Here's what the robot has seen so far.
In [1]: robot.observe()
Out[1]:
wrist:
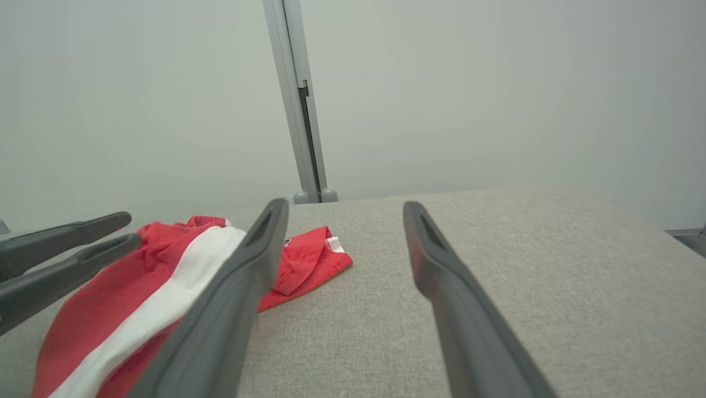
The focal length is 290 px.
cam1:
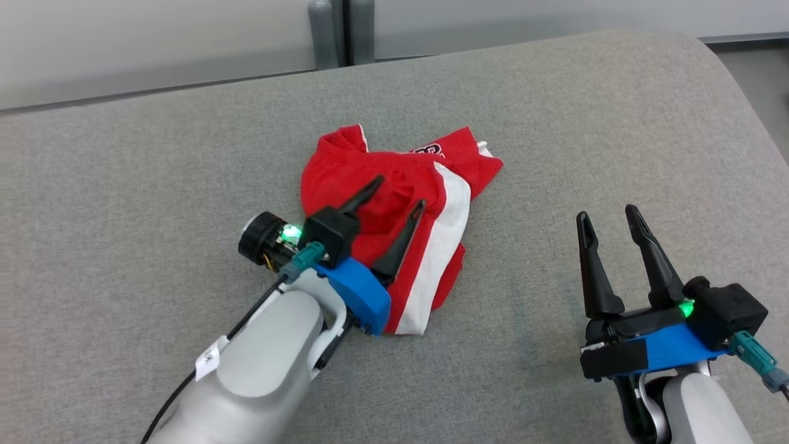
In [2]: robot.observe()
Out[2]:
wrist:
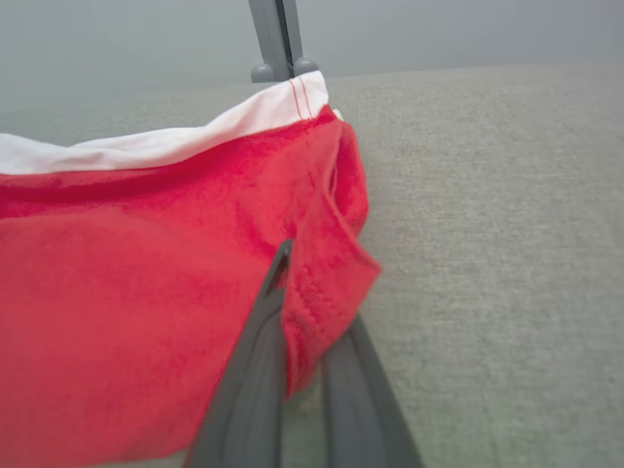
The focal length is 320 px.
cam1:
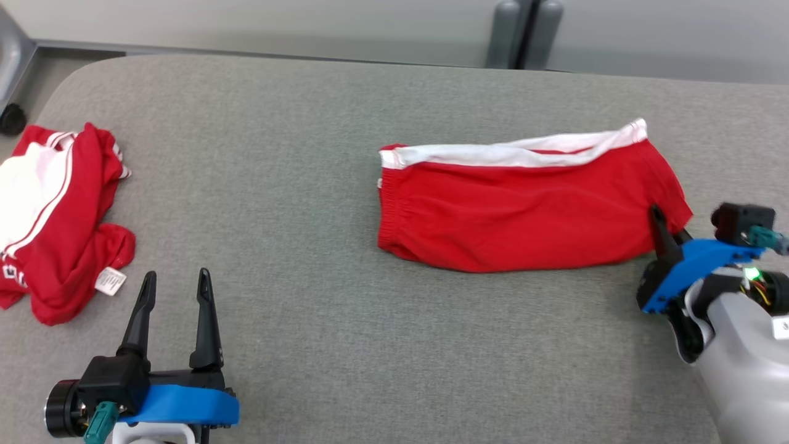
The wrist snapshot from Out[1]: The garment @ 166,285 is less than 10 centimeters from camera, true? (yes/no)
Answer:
No.
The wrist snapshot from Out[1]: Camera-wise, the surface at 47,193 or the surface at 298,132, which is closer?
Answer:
surface at 298,132
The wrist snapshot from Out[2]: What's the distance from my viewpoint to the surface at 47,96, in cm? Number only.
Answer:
57.9
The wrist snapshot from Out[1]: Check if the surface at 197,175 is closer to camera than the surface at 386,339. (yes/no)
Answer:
No.
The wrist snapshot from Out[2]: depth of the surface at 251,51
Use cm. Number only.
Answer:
48.4
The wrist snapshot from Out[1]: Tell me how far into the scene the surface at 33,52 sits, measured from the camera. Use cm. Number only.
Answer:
58.0
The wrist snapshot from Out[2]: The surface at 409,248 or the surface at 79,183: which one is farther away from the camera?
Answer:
surface at 79,183
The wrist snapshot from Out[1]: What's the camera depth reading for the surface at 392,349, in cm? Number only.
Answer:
20.6
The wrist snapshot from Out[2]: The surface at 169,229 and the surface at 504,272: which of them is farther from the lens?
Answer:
surface at 169,229
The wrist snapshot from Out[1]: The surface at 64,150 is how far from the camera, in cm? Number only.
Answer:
69.2
